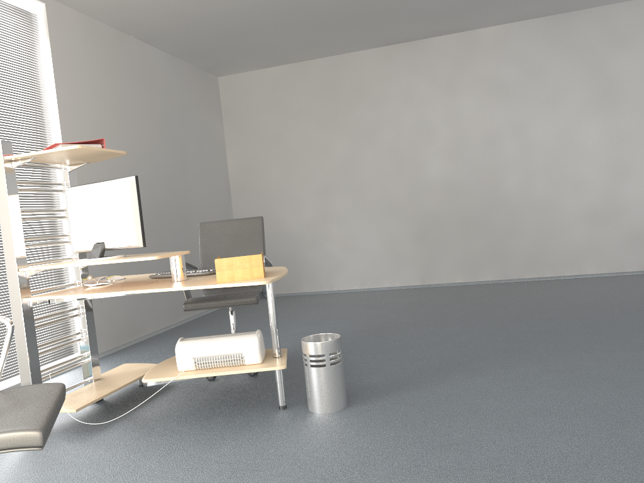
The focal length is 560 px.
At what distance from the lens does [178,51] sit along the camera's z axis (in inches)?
245

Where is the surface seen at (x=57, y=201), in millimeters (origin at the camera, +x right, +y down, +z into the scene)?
(-2145, -324, 4523)

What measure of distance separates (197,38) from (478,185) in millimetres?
3576

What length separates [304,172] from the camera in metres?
7.22

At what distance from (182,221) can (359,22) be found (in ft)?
9.46

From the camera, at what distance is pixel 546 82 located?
6364mm

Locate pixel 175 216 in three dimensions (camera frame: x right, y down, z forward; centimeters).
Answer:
(-161, -28, 611)

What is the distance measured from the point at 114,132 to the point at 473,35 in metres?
4.18

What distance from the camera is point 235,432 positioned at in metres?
2.71

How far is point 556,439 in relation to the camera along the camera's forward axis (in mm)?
2264

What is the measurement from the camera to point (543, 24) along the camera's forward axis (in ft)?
20.8

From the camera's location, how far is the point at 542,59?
636cm

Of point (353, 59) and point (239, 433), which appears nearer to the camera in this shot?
point (239, 433)

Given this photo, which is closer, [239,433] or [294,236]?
[239,433]

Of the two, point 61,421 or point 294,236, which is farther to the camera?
point 294,236

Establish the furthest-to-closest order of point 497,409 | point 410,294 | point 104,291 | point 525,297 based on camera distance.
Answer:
point 410,294 → point 525,297 → point 104,291 → point 497,409

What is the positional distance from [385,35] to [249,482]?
17.9 feet

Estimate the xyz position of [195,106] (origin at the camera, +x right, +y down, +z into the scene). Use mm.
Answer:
(-1534, -1641, 6783)

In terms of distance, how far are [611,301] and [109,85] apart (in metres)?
4.94

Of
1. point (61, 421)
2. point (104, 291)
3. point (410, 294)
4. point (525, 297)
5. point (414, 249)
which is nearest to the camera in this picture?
point (104, 291)

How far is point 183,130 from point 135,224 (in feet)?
12.5

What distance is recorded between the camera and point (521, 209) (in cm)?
653

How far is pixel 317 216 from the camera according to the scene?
23.7 feet
